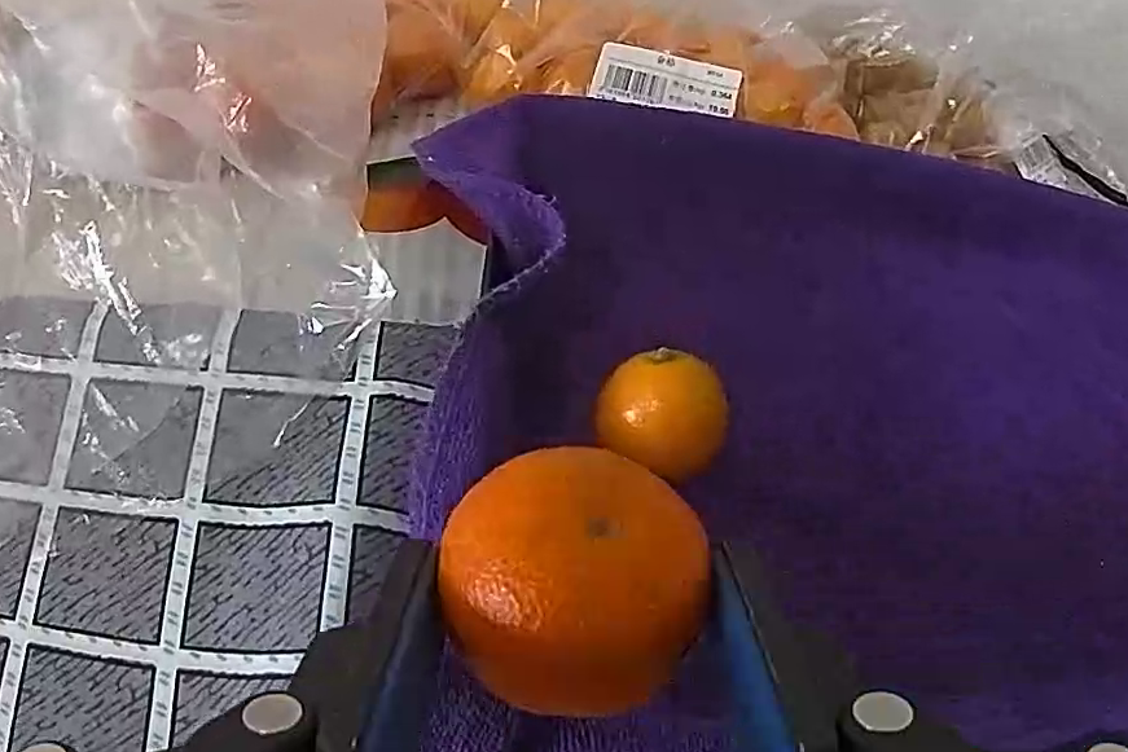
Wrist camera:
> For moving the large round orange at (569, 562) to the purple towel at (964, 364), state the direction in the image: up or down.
Up.
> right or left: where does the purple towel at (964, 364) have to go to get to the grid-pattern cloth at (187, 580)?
Left.
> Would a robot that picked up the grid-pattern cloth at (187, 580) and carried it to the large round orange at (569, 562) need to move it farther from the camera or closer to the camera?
Closer.
